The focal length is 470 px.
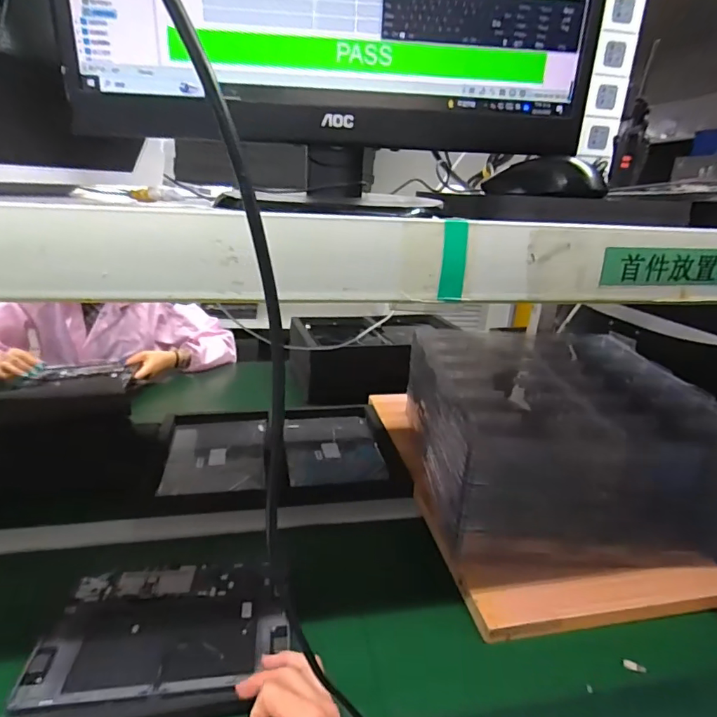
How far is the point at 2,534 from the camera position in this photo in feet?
2.210

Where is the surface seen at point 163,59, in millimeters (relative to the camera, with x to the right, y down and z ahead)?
(-155, -238, 375)

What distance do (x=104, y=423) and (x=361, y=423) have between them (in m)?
0.475

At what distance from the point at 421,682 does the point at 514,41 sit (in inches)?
23.75

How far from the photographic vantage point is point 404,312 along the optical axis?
139.0 cm

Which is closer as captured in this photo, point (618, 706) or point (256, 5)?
point (256, 5)

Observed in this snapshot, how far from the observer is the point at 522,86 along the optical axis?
1.325ft

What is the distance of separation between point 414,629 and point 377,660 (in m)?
0.066

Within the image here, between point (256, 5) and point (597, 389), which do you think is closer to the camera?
point (256, 5)

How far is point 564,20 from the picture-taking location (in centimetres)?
39.1

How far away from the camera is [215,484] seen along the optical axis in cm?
74.5

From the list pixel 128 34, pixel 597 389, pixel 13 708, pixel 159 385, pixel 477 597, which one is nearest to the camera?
pixel 128 34

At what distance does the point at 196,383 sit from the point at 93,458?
507 mm

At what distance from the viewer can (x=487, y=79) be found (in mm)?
400

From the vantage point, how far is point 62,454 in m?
0.779

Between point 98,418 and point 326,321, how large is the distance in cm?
64.8

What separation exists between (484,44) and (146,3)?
0.269 metres

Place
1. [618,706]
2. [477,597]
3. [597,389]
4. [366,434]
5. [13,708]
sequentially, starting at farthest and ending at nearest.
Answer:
[366,434] → [597,389] → [477,597] → [618,706] → [13,708]

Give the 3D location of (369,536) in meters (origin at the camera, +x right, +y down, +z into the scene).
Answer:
(0.016, 0.250, 0.662)

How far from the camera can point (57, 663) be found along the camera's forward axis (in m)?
0.462

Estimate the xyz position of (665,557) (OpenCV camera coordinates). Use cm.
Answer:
(40.1, 26.1, 61.8)

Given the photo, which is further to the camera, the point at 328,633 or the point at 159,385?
the point at 159,385

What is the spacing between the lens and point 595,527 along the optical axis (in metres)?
0.603
